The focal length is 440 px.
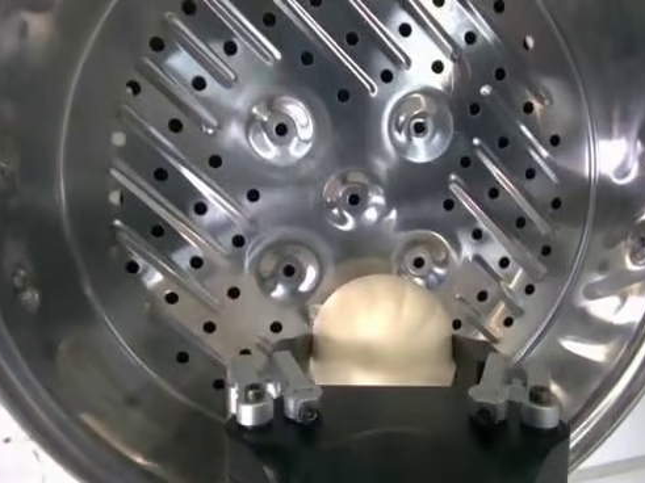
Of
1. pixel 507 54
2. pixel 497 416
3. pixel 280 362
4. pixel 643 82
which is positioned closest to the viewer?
pixel 497 416

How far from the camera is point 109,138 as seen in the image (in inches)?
8.50

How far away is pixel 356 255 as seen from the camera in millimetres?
240

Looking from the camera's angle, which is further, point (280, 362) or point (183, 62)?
point (183, 62)

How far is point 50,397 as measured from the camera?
169 mm

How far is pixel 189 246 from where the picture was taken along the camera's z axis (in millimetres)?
234

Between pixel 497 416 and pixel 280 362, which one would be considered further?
pixel 280 362

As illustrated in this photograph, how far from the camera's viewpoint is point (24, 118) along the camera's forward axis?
184 millimetres

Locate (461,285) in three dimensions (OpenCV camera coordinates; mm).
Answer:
(81, 26, 246)

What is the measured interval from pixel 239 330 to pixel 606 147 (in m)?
0.23

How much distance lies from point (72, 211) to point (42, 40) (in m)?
0.07

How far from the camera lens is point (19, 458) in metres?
0.39

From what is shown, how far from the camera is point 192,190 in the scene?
0.745ft

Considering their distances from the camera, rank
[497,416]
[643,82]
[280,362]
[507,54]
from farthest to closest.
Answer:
[507,54]
[643,82]
[280,362]
[497,416]

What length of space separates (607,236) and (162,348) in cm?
25.0

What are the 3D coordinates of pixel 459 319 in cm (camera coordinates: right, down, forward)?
(8.1, 4.6, 25.1)

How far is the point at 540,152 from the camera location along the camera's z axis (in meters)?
0.24

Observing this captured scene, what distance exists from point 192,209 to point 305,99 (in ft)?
0.26

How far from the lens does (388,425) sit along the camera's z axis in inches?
5.52

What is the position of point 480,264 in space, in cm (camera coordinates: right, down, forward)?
(9.2, 1.3, 24.5)

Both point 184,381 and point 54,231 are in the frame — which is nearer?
point 54,231

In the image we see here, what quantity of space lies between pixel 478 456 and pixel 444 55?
0.19m

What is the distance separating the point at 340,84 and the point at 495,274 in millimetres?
138
